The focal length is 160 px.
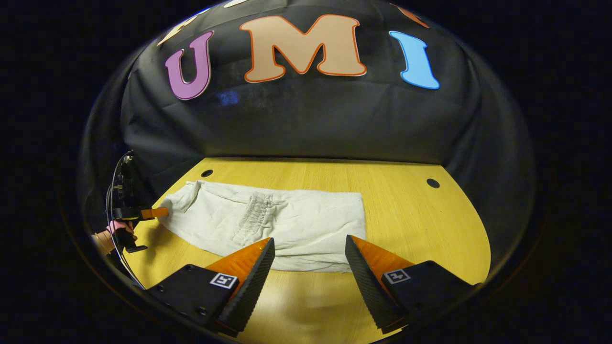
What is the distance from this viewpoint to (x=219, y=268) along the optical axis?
0.078 metres

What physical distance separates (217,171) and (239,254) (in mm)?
602

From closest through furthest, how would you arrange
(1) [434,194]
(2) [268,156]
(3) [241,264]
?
(3) [241,264]
(1) [434,194]
(2) [268,156]

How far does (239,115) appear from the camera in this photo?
48.0 cm

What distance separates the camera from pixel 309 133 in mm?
516

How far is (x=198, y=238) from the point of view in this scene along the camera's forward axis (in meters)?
0.296

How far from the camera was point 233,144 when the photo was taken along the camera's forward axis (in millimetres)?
582

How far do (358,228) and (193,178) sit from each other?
2.268 feet

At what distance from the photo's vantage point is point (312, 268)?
235 millimetres

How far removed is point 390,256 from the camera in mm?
95

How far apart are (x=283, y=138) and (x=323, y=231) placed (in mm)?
398

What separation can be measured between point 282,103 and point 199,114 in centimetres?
37.3

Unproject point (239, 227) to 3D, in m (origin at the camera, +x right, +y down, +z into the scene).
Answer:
(-0.144, 0.124, 0.288)

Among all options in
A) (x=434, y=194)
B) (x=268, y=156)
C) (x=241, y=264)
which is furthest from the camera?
(x=268, y=156)

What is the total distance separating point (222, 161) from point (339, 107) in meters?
0.597

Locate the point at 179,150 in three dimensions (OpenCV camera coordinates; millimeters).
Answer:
(-698, -157, 606)

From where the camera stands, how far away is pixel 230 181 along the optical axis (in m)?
0.524

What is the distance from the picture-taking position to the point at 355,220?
300mm

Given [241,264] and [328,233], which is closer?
[241,264]

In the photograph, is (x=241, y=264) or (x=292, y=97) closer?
(x=241, y=264)

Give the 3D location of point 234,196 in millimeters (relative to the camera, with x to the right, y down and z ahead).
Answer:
(-221, 71, 425)

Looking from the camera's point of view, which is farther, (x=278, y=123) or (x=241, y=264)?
(x=278, y=123)

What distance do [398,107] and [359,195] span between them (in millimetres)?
360
